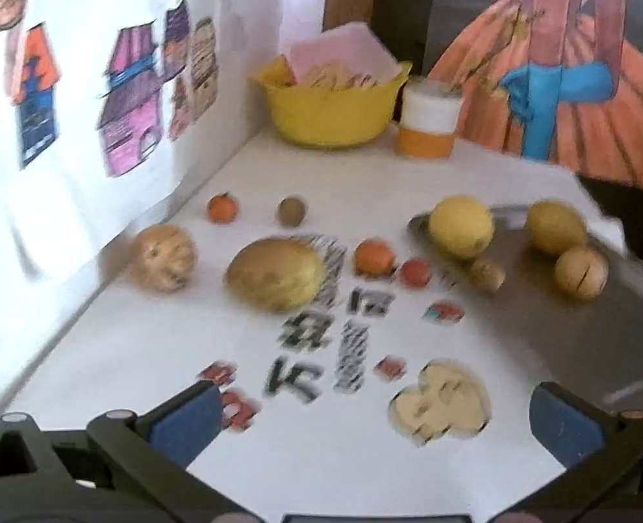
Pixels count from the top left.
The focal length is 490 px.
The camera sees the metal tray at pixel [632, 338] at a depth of 32.6 cm.
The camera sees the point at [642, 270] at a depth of 38.8 cm.
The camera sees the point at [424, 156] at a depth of 62.7 cm.
